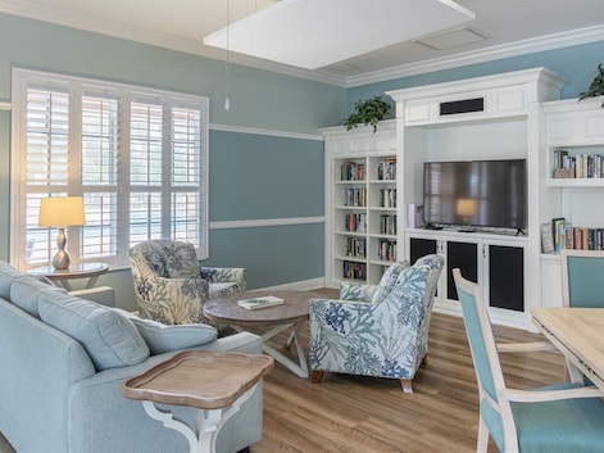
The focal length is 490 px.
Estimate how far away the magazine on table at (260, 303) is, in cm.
374.6
